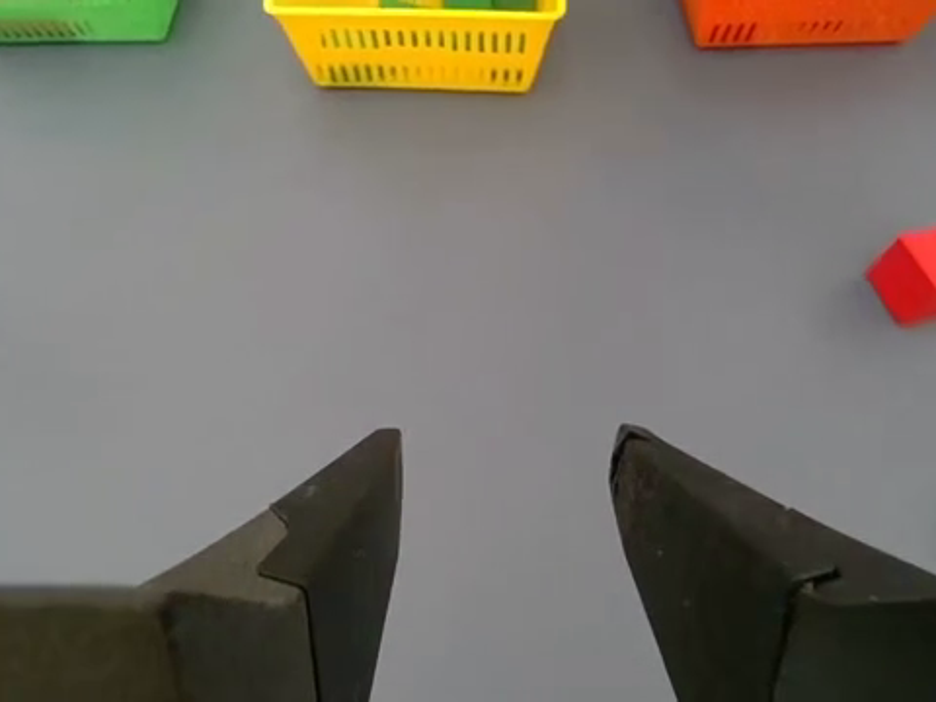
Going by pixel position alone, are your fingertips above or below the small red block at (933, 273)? In the shot, the fingertips are below the small red block at (933, 273).
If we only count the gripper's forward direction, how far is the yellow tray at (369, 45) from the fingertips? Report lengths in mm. Roughly 271 millimeters ahead of the tips.
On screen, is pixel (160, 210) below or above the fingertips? In the picture, pixel (160, 210) is above the fingertips.
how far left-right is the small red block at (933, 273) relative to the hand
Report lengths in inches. 7.5 inches right, roughly.
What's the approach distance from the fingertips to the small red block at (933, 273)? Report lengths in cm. Approx. 16.0 centimeters.
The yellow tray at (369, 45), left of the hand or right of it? Left, that's it.
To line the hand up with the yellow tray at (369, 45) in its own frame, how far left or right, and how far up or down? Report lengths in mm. Move 53 millimeters left and 97 millimeters up.
